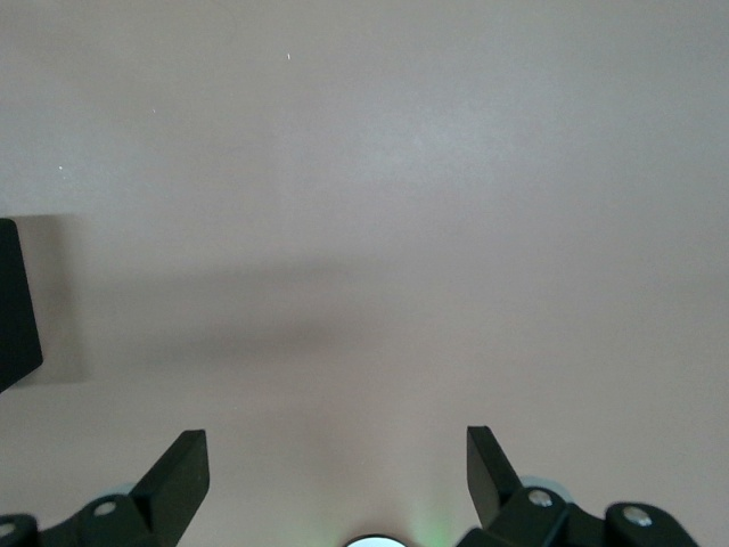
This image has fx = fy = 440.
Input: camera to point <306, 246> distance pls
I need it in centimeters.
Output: 63.3
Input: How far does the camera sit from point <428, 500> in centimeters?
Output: 70.7
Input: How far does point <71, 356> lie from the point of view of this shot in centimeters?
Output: 66.5
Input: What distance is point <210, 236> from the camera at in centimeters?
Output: 63.1
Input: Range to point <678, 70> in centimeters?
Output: 58.7
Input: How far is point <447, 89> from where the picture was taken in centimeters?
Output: 59.4
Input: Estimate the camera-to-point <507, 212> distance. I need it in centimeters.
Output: 62.3
